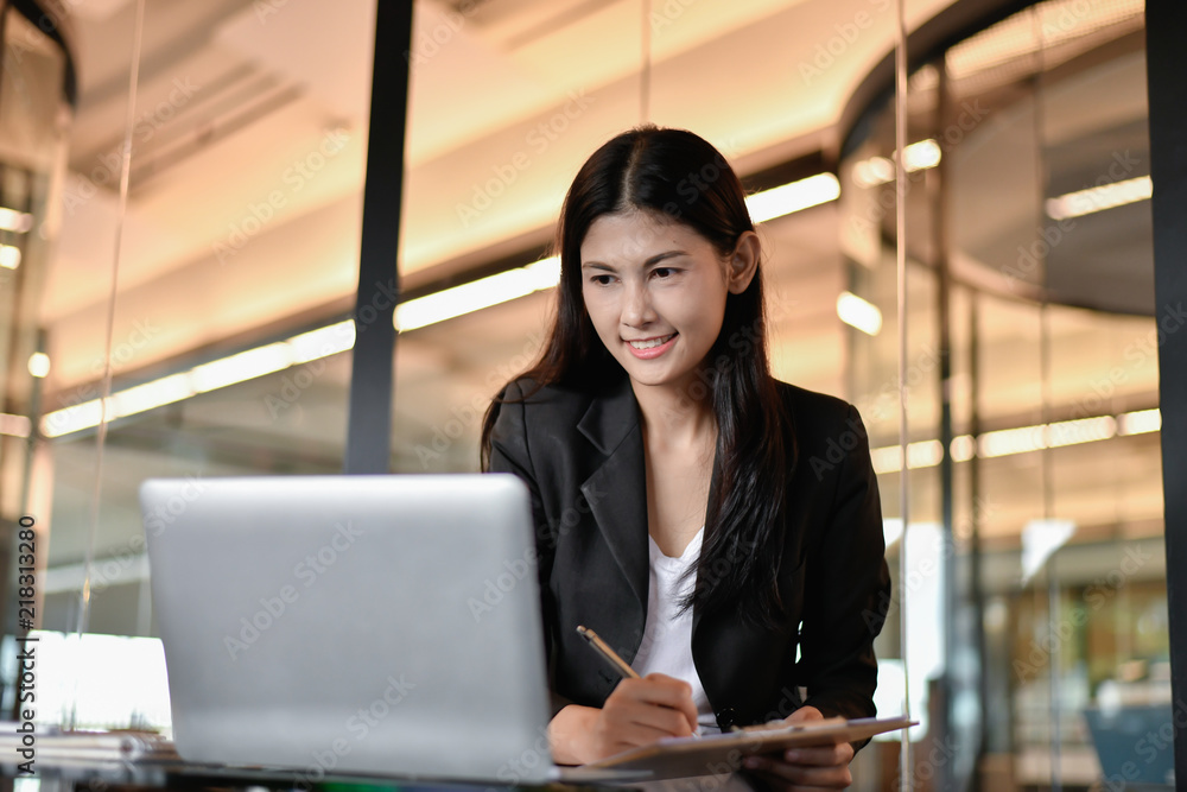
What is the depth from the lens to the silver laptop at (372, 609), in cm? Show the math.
Edges: (157, 621), (542, 624)
Actual span across the view ≈ 30.1 cm
Apparent span = √((542 - 157)² + (624 - 621)²) = 385 px
Focal length ≈ 1010 px
Depth = focal length × actual span / apparent span = 1010 × 30.1 / 385 = 79.0 cm
